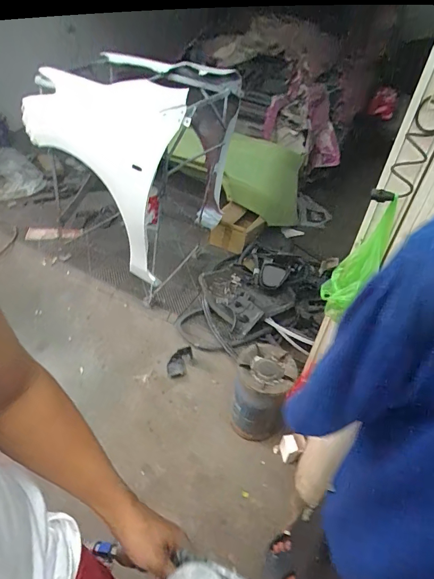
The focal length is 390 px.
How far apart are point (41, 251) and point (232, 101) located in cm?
133.4

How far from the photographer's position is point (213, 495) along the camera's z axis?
143.1cm

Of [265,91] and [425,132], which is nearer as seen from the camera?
[425,132]

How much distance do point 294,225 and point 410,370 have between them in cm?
219.1

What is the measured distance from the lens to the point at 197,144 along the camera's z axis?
223.1 cm

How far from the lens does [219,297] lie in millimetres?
2130

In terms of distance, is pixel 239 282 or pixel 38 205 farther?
pixel 38 205

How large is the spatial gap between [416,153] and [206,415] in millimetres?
1221

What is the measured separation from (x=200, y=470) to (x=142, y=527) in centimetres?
105.0

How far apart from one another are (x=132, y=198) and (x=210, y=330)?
2.437ft

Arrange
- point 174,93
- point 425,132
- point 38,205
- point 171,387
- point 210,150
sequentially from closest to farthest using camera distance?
point 425,132, point 174,93, point 171,387, point 210,150, point 38,205

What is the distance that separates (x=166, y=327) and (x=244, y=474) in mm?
760

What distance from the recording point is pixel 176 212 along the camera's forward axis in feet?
7.57

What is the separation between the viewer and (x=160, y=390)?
1723 mm

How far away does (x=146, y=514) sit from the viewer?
528 millimetres

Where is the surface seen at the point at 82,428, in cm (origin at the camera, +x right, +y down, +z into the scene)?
(-16.9, 17.5, 49.2)

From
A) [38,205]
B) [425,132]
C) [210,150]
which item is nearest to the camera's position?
[425,132]

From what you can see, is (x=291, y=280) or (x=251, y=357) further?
(x=291, y=280)

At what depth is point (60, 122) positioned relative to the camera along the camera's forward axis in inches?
60.76

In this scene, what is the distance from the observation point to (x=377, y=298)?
42.8cm

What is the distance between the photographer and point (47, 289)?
2.09m

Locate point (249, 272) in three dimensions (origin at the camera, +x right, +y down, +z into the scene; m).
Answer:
(0.174, -0.091, 2.115)

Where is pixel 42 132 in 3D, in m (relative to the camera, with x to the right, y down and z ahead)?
(-0.702, -0.632, 1.573)
